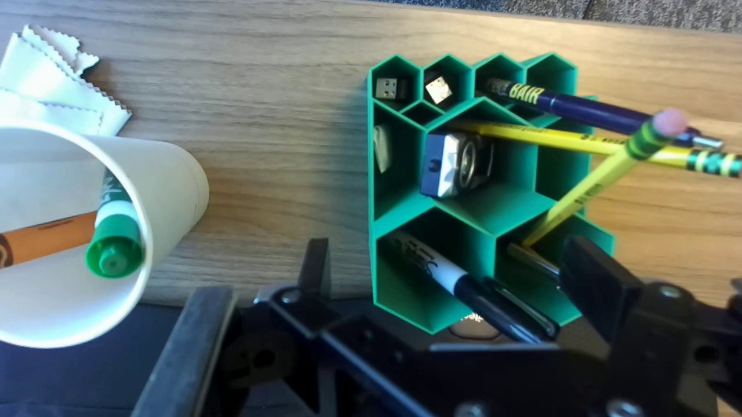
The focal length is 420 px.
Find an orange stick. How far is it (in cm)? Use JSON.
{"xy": [53, 237], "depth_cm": 18.7}
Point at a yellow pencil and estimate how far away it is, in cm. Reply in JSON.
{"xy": [591, 185], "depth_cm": 14.1}
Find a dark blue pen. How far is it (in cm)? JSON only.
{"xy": [603, 113], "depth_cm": 16.9}
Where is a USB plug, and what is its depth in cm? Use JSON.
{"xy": [386, 88], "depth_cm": 24.6}
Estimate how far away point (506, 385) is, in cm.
8.4
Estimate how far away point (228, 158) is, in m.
0.263
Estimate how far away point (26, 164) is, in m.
0.197
